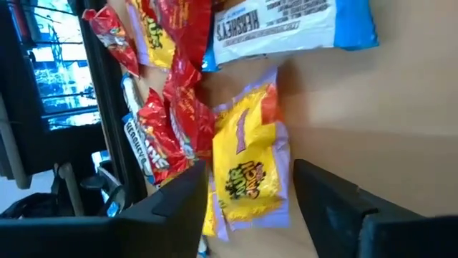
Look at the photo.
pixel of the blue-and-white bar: (287, 26)
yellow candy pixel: (246, 168)
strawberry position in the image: Not in this picture.
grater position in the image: Grater not found.
